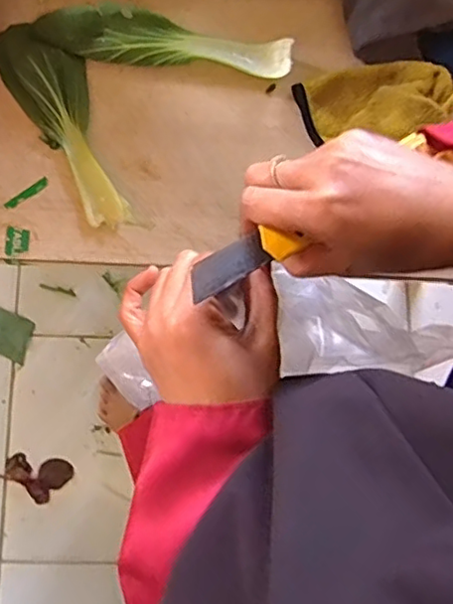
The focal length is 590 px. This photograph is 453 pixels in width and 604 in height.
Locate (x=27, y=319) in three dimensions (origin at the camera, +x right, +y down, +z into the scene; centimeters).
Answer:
(-39.2, 3.2, 115.3)

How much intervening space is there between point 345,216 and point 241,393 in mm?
97

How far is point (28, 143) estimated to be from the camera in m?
0.449

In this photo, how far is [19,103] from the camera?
0.447 metres

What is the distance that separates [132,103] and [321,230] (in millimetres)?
254

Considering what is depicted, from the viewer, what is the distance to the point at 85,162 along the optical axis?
45.4 centimetres

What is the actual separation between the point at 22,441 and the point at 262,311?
0.957 metres

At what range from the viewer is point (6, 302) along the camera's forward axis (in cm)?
114.1

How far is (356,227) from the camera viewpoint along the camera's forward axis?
286mm

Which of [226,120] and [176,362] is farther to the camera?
[226,120]

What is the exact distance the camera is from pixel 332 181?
0.928ft

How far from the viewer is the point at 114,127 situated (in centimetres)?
46.4

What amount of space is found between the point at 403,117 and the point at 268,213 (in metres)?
0.250

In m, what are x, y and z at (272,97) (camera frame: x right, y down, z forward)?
(0.041, -0.176, 0.498)

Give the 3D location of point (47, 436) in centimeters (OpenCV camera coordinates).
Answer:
(-34.5, 24.8, 116.7)

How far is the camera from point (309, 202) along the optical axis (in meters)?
0.282

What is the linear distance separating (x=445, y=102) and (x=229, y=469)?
0.353 metres

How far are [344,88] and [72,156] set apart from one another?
0.792 ft

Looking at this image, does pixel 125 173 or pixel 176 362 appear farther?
pixel 125 173

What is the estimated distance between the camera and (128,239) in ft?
1.534
